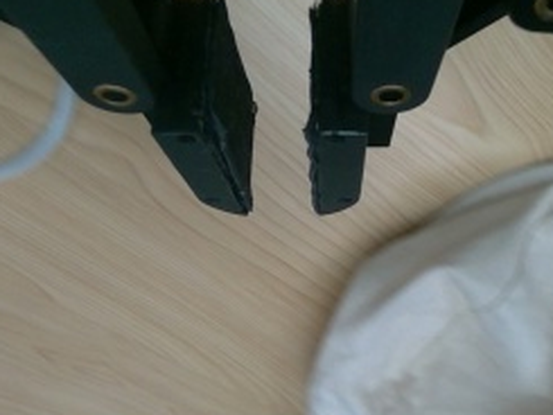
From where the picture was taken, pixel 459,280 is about 21.3 centimetres away.
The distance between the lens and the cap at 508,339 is 22.8 centimetres.
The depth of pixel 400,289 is 22.7 centimetres.
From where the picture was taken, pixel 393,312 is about 23.3 centimetres away.
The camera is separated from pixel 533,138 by 20.8 centimetres.
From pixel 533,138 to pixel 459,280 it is 7.2 centimetres.
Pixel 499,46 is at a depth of 18.4 centimetres.
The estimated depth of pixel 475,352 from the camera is 25.8 centimetres.
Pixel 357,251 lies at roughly 25.6 centimetres from the camera.
